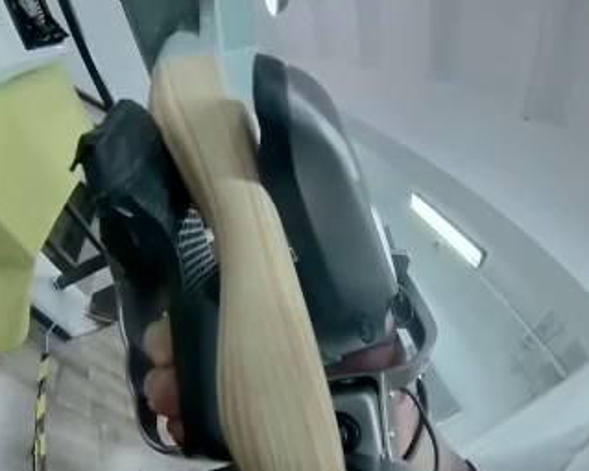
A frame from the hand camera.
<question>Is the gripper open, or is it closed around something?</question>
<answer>It appears to be closed around a long wood-coloured object.</answer>
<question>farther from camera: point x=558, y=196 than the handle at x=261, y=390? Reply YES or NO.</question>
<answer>YES</answer>
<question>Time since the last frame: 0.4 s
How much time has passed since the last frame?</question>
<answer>0.4 s</answer>
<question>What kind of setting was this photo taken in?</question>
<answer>An indoor room</answer>
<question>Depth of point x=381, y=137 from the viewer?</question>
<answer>210.8 cm</answer>
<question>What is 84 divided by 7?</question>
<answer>12</answer>
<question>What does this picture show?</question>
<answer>A hand-held gripper with dark jaws is around a long, curved, wood-coloured object in a room with pale walls and a wood-look floor.</answer>
